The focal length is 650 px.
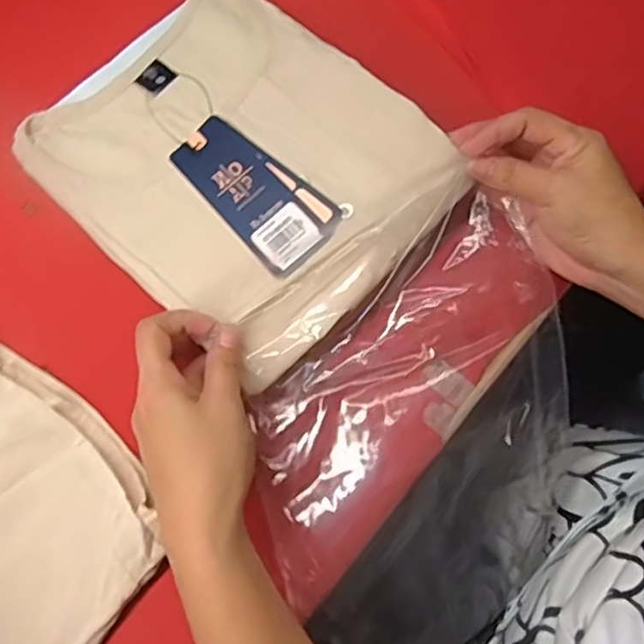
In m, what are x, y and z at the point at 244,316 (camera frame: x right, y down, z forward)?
(-0.047, -0.004, 0.390)

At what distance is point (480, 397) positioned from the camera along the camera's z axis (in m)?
0.421

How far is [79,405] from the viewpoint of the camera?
40.5 cm

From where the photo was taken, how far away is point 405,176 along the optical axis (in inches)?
15.88

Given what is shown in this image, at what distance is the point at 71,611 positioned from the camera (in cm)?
37.4

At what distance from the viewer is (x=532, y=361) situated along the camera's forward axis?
41.9 cm

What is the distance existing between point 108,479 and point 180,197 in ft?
0.597

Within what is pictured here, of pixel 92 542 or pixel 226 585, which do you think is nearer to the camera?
pixel 226 585

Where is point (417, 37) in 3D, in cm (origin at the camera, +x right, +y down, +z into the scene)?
(7.3, -21.8, 48.7)

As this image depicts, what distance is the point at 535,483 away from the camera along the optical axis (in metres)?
0.546

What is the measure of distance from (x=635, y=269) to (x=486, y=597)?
0.882ft

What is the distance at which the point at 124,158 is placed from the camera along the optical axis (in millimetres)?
425

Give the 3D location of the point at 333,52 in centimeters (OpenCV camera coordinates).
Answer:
(0.8, -18.7, 43.7)

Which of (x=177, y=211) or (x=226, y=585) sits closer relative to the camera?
(x=226, y=585)

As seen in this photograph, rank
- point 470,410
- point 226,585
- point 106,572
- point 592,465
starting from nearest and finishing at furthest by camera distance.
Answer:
point 226,585 → point 106,572 → point 470,410 → point 592,465

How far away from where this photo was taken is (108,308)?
45.2 cm

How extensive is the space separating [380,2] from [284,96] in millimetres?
135

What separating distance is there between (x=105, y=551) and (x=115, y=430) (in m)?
0.071

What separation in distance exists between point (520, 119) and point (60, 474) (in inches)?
13.85

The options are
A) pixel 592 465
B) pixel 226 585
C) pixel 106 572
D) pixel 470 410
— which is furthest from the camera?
pixel 592 465

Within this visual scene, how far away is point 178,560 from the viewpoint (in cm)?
31.2

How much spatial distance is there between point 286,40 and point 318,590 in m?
0.362
